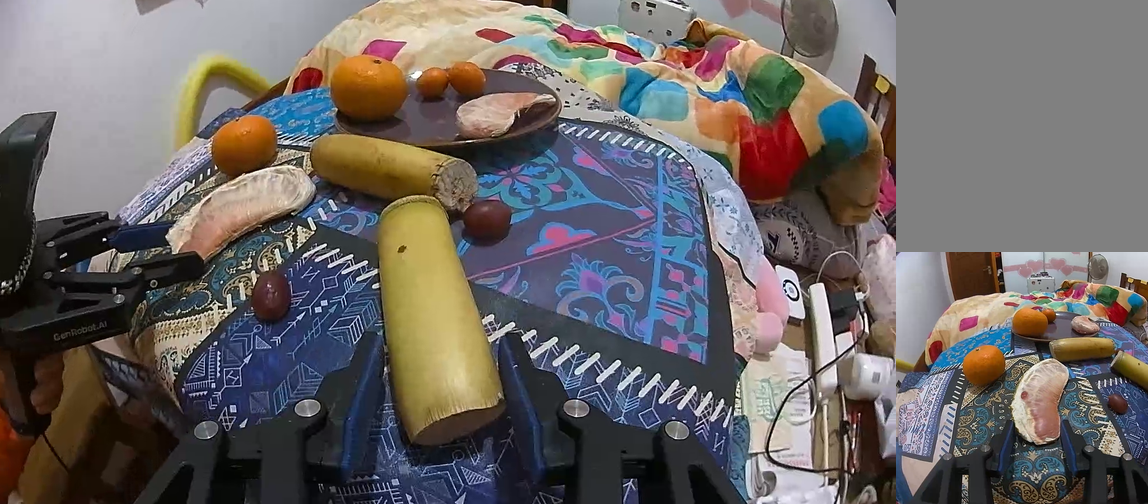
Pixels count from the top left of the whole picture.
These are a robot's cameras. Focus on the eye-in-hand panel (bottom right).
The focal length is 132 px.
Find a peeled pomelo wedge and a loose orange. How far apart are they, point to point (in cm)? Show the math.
Peeled pomelo wedge: pixel (1041, 402), depth ≈ 12.3 cm
Loose orange: pixel (983, 364), depth ≈ 15.3 cm
Offset across the image ≈ 8.4 cm
Depth offset = 15.3 − 12.3 = 3.0 cm
Total distance = √(offset across the image² + depth offset²) = √(8.4² + 3.0²) = 8.9 cm
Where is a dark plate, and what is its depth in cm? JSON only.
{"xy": [1059, 330], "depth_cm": 26.6}
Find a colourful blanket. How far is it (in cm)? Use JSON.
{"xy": [1091, 299], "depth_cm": 60.7}
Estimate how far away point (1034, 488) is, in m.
0.086
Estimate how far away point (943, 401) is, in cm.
15.9
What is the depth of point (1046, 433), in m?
0.108
